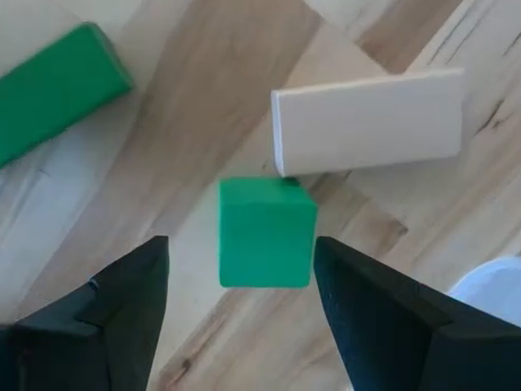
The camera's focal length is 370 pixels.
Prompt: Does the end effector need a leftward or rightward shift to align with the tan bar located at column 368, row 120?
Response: right

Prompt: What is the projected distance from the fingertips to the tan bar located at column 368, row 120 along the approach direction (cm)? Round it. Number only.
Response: 3

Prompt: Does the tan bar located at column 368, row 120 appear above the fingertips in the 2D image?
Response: yes

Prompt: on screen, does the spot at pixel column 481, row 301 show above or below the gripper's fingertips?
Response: below

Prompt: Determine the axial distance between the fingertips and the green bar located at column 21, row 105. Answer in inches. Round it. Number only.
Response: 1

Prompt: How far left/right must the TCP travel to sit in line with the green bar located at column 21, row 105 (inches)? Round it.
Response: 3 to the left

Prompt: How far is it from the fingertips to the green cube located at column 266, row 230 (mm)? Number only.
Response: 10

